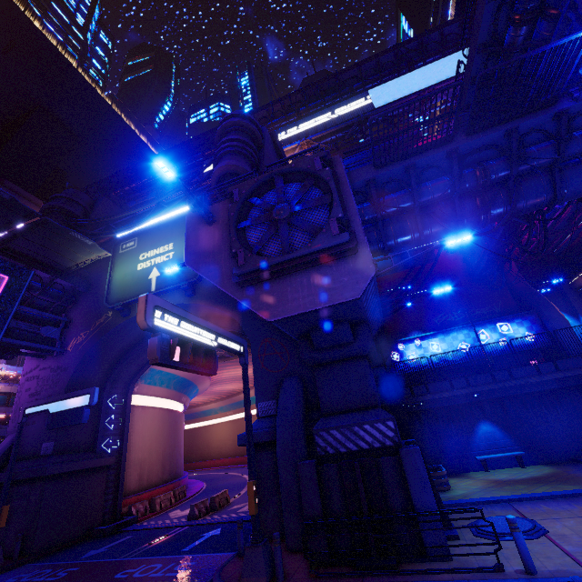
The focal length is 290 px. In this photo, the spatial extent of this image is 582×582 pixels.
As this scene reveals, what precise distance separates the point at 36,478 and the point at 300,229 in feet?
66.2

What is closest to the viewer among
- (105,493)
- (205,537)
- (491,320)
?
(205,537)

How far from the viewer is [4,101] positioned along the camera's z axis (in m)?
58.5

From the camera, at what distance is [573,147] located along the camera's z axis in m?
10.4

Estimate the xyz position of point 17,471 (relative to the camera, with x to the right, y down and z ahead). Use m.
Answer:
(-15.54, 10.26, 16.55)

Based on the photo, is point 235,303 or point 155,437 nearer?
point 235,303

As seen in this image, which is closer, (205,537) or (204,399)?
(205,537)

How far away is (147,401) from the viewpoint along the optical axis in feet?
85.7

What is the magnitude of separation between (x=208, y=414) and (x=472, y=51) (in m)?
63.4

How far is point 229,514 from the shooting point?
17.7m

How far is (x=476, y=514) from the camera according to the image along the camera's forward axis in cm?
1083

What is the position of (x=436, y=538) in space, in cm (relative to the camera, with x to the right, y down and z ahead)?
(401, 685, 805)

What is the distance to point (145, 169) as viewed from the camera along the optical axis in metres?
48.8

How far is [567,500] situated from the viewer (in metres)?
10.7

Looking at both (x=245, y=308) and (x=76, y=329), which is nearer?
(x=245, y=308)

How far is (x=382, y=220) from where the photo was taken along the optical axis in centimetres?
1288

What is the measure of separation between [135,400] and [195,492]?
11.0 meters

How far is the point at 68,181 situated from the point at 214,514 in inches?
3521

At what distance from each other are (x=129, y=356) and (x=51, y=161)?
225 ft

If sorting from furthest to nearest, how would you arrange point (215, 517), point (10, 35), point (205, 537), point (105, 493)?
1. point (10, 35)
2. point (105, 493)
3. point (215, 517)
4. point (205, 537)

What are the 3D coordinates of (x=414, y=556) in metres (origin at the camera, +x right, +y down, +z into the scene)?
(3.20, 6.91, 7.55)

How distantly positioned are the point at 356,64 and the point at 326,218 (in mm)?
41706

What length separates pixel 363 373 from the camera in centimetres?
1112
